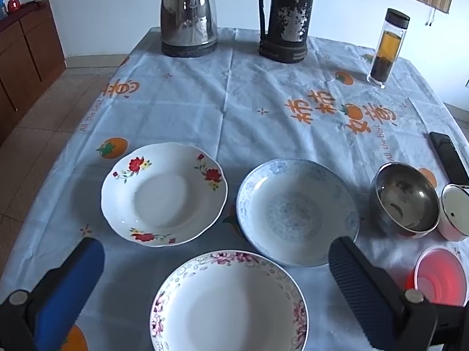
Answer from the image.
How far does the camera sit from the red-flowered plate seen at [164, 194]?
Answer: 39.5 cm.
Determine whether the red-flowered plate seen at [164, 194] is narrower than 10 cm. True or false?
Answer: False.
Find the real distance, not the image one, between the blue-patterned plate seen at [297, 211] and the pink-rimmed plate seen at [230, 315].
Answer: 17.5 cm.
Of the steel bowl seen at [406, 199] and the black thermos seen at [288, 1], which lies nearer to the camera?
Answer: The steel bowl.
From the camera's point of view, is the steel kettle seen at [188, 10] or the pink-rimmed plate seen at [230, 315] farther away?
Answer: The steel kettle.
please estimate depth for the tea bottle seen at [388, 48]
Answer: 54.7 cm.
